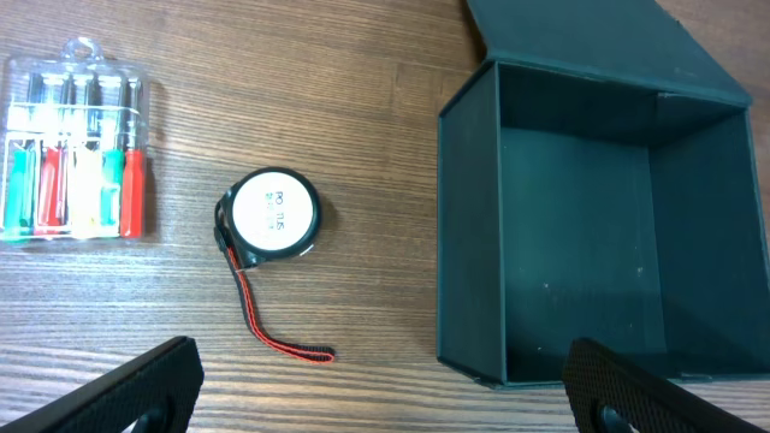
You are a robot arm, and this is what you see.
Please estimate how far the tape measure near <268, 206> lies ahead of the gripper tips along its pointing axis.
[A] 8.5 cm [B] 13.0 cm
B

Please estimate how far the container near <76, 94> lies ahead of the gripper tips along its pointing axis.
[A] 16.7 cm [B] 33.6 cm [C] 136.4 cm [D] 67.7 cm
A

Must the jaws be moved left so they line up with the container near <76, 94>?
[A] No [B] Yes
B

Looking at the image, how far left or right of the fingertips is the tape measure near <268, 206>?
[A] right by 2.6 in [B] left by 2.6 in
B

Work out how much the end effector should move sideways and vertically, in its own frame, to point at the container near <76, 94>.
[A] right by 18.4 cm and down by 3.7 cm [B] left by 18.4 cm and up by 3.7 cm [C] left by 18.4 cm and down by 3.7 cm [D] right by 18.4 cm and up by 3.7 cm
B

